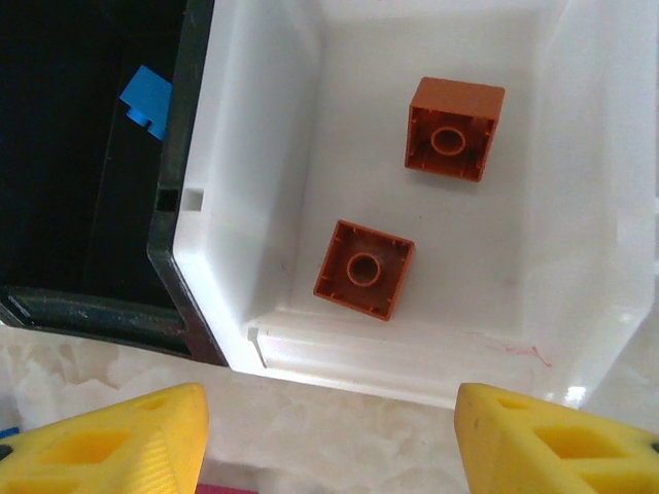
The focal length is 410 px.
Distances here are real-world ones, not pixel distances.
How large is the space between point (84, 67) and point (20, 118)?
0.05m

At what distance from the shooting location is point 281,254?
0.556 ft

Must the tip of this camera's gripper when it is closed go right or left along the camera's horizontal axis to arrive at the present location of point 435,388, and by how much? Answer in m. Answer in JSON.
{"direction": "right", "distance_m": 0.034}

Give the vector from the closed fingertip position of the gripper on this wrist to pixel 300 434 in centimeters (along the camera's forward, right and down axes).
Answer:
(8.7, -1.4, 4.7)

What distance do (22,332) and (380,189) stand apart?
0.715 ft

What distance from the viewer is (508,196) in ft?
0.56

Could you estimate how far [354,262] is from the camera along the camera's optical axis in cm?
16.0

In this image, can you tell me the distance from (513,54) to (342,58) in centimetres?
7.7

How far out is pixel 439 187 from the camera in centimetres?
17.6

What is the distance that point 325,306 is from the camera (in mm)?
181

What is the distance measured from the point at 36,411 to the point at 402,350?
0.696 feet

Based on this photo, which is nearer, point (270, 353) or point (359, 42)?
point (270, 353)

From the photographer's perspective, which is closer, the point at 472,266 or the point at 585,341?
the point at 585,341

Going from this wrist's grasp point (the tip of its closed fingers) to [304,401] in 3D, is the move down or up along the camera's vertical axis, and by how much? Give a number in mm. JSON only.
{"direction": "down", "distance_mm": 33}

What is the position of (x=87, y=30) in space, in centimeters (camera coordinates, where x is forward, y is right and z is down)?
(20.7, -12.5, -11.4)

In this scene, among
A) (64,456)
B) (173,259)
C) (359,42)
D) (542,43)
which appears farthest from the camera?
(359,42)

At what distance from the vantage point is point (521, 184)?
0.17 meters

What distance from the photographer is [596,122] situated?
0.10 m

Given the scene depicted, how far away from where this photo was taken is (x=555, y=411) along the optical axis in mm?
75

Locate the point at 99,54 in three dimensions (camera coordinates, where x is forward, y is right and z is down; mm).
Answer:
(216, -124, -107)

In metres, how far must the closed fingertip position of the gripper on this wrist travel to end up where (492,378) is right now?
0.06

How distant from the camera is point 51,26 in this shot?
188 mm

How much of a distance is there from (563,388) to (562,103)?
91 millimetres

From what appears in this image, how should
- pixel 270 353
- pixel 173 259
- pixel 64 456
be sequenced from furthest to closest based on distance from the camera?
pixel 270 353 → pixel 173 259 → pixel 64 456

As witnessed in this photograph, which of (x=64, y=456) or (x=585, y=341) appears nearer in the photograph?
(x=64, y=456)

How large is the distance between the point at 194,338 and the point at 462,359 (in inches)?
3.74

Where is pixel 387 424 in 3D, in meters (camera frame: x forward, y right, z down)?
(0.172, 0.025, 0.074)
